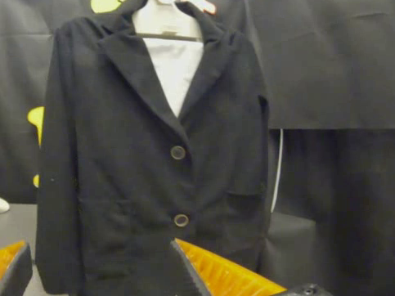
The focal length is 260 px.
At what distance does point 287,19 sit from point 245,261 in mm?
995

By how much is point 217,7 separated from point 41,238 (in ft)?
3.903

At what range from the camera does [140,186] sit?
40.1 centimetres

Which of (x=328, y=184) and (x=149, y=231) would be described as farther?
(x=328, y=184)

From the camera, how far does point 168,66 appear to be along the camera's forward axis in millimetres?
445

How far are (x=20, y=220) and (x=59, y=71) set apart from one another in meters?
0.418

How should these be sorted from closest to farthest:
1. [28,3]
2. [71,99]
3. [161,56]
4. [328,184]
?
[71,99]
[161,56]
[28,3]
[328,184]

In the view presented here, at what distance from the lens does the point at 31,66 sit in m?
0.699

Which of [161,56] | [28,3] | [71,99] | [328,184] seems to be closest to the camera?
[71,99]

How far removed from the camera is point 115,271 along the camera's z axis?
37.3cm

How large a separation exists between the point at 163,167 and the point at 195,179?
6.8cm

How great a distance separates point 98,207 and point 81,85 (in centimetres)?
22.2

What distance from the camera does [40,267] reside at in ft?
1.106

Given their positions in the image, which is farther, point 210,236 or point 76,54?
point 210,236

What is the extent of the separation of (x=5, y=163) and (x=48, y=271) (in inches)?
21.66

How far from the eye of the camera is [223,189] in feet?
1.564

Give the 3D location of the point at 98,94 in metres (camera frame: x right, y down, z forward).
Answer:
(-0.149, -0.096, 0.378)

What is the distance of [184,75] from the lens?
45.5cm

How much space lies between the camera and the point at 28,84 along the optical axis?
2.295 ft

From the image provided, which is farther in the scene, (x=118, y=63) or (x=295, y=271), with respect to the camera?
(x=295, y=271)

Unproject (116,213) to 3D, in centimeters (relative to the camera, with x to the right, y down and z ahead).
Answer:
(-12.0, 11.7, 38.3)

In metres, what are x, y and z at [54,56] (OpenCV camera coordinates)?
(-0.236, -0.186, 0.381)

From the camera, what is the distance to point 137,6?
44.8cm
